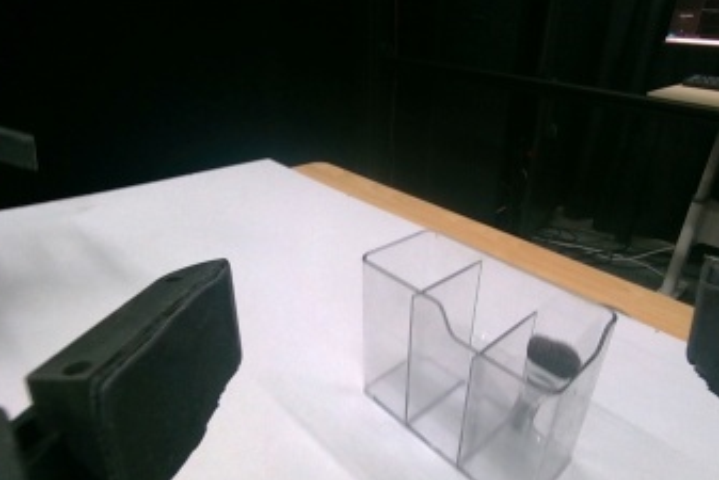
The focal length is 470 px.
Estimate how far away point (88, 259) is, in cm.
43.8
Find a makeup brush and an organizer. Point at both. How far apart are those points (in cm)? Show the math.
Makeup brush: at (560, 355), depth ≈ 25.3 cm
Organizer: at (478, 333), depth ≈ 29.7 cm
Gap across the image ≈ 3.9 cm
Depth gap = 29.7 - 25.3 = 4.4 cm
Distance = √(gap across the image² + depth gap²) = √(3.9² + 4.4²) = 5.9 cm
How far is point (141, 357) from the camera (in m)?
0.060
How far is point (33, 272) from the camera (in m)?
0.413
